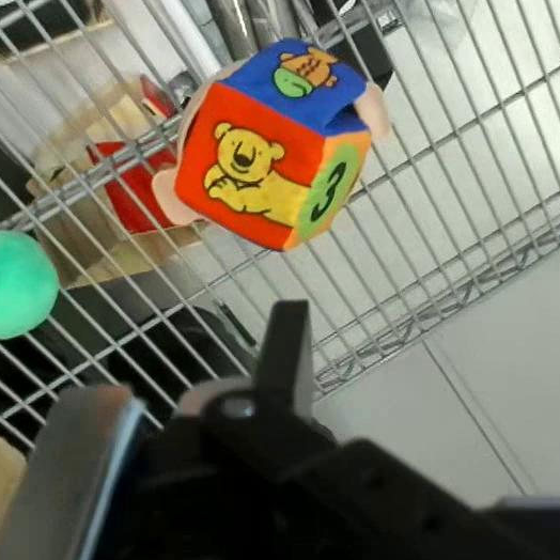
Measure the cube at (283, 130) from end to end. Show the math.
Real span ≈ 12.5 cm
Opposite edges: (221, 227), (332, 54)
Span in pixels = √((332 - 221)² + (227 - 54)²) = 206 px
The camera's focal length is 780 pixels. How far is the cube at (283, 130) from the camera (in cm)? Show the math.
Distance = focal length × real span / span in pixels = 780 × 12.5 / 206 = 47.3 cm
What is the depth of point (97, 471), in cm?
10.0
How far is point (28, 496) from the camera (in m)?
0.097
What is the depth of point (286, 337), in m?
0.142
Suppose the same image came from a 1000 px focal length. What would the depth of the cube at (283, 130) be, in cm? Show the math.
Distance = focal length × real span / span in pixels = 1000 × 12.5 / 206 = 60.7 cm
